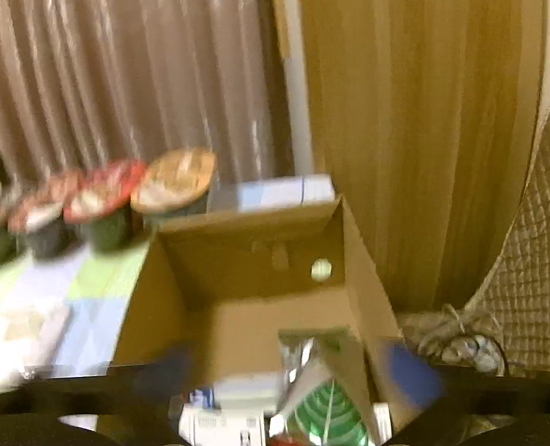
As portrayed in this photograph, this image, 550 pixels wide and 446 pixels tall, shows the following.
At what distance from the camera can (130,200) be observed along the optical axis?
1.950 feet

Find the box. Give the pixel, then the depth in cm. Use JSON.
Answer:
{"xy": [246, 286], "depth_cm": 47.0}

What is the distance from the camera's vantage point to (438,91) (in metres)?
0.657

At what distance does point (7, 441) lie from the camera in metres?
0.049

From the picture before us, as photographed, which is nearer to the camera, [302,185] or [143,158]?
[302,185]

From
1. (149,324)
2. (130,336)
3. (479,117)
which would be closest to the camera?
(130,336)

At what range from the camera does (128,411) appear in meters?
0.068

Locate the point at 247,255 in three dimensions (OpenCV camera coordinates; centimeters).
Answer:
(-3.2, 3.7, 44.5)

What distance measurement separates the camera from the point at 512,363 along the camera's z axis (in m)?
0.671

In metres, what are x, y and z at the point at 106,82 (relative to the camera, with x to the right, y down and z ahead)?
(-0.692, -0.588, 1.423)

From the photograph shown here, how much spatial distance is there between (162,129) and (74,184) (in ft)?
3.175

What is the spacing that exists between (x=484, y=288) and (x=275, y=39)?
112.4cm

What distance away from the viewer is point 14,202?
65.3cm

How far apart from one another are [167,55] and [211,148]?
0.434 m

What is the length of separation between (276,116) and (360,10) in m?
0.957

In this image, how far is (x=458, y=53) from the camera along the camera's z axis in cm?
61.7

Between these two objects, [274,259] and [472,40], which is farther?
[472,40]

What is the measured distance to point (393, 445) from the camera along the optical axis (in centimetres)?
5.7
